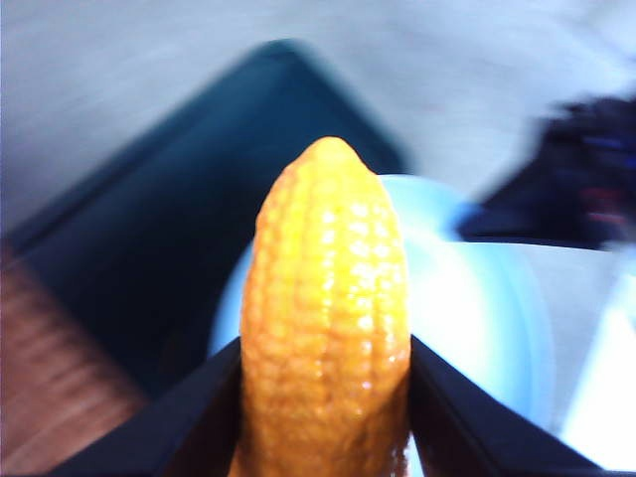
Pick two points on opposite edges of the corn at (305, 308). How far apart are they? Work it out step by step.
Actual size ≈ 3.6 cm
Edges: (242, 305), (409, 313)
Size in the image = sqrt((409 - 242)^2 + (313 - 305)^2) = 167 px
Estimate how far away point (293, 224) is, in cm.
9.4
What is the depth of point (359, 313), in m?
0.088
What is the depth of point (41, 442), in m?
0.233
